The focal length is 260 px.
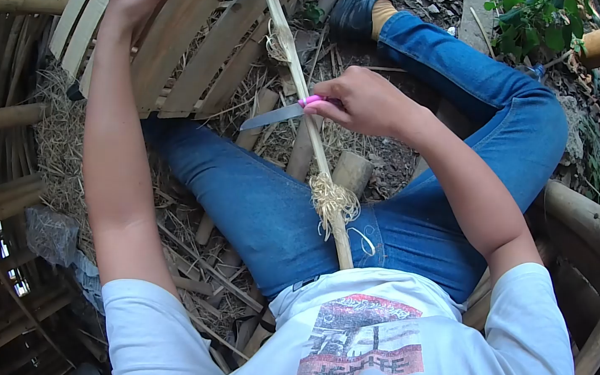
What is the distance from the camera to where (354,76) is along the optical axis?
280 mm

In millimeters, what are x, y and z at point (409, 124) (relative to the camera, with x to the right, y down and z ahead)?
(127, -71, 272)

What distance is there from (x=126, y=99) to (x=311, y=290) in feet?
1.130

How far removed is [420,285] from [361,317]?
88 millimetres

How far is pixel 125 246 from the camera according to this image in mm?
209

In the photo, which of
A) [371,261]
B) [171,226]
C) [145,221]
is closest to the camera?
[145,221]

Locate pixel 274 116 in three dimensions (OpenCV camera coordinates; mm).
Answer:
(-32, -93, 330)

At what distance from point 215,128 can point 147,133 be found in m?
0.236

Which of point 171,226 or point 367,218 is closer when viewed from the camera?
point 367,218

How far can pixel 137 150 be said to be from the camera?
0.243 meters

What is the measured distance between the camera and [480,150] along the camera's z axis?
0.332 meters

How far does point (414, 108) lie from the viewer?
274mm

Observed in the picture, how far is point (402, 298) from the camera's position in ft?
0.974

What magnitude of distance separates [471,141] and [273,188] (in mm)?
353

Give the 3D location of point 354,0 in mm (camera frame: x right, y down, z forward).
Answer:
(123, -381, 420)

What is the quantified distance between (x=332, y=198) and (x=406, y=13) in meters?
0.421

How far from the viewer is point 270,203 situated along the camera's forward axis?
43.5cm

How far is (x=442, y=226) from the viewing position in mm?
349

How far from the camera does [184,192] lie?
0.689m

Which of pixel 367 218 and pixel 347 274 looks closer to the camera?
pixel 347 274

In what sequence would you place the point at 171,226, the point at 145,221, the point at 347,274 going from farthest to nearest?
the point at 171,226 → the point at 347,274 → the point at 145,221

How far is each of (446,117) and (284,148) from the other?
37.8 centimetres
